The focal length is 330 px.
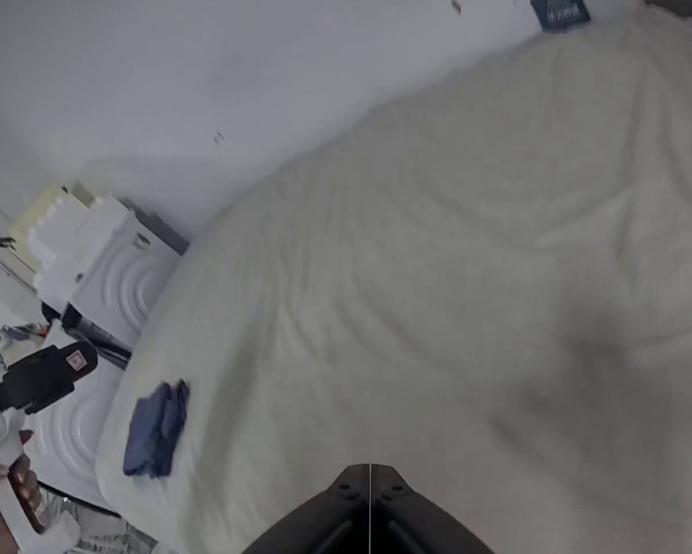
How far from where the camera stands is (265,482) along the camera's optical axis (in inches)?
12.80

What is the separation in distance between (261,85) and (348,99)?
0.312m

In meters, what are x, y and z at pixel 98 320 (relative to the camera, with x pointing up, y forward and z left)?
(-0.140, 1.113, 1.018)

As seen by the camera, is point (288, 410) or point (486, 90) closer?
point (288, 410)

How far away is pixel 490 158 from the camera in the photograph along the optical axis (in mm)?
434

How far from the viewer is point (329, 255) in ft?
1.748

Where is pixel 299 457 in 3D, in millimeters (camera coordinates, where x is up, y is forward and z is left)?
(-194, 320, 54)

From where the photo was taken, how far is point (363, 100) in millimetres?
1045

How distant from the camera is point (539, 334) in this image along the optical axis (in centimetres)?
24.5

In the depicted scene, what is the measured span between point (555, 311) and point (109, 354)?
1523mm

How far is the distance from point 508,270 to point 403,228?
0.180 metres

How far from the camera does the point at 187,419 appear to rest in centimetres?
51.9

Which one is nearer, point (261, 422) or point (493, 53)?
point (261, 422)

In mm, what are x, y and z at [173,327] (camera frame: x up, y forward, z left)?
(-131, 871, 502)

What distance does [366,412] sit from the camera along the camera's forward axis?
30.7 centimetres

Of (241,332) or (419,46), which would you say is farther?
(419,46)

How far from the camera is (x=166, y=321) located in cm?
96.2

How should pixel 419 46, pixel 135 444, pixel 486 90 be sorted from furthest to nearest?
pixel 419 46
pixel 486 90
pixel 135 444

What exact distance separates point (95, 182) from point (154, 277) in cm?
68.5

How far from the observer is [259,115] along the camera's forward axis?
1.136m

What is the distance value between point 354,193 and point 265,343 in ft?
1.064

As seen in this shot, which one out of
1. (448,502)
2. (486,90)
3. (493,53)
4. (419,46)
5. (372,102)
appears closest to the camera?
(448,502)

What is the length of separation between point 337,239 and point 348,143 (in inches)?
17.65
